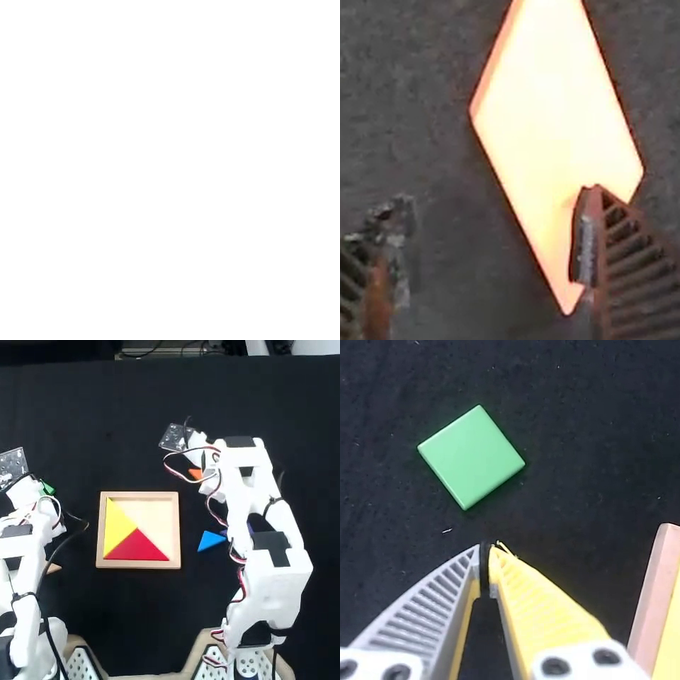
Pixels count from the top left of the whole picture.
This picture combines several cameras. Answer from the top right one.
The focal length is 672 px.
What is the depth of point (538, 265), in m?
0.148
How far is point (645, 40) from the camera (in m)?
0.132
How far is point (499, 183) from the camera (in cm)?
13.9
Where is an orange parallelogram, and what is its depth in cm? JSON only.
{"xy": [555, 115], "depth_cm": 13.2}
